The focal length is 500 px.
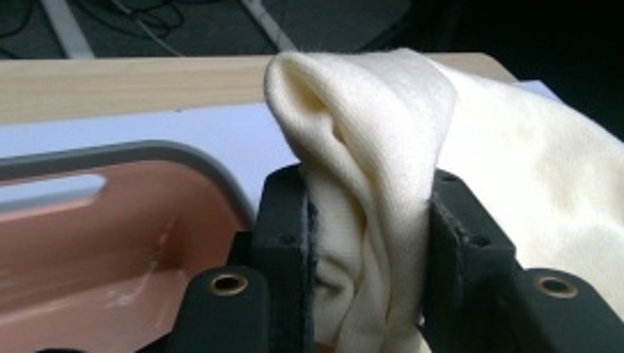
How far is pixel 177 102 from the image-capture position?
1.489ft

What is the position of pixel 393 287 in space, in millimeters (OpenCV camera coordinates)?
(15, 20, 90)

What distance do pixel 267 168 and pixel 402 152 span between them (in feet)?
1.07

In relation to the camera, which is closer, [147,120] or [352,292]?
[352,292]

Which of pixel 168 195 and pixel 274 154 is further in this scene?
pixel 274 154

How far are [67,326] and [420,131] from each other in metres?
0.24

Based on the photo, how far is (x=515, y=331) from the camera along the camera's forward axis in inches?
2.68

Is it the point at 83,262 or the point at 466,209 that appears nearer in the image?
the point at 466,209

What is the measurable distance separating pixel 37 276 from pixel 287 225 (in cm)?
24.0

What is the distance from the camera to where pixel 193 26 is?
1744 mm

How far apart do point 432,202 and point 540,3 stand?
4.676ft

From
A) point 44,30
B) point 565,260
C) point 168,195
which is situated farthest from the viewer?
point 44,30

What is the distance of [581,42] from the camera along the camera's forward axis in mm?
1194

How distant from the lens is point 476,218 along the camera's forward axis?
0.08 metres

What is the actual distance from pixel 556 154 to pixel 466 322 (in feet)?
0.36

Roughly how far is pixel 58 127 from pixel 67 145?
0.064 feet

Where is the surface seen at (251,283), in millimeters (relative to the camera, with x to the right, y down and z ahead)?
(-9, 15, 70)

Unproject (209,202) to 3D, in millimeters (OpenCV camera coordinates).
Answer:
(-56, 14, 273)

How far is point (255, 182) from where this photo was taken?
395 mm

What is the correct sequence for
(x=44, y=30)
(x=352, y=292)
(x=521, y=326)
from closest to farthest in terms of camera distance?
(x=521, y=326) → (x=352, y=292) → (x=44, y=30)

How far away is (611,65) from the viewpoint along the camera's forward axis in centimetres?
112.7

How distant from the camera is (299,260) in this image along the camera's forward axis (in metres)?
0.08

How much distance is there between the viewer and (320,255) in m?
0.09
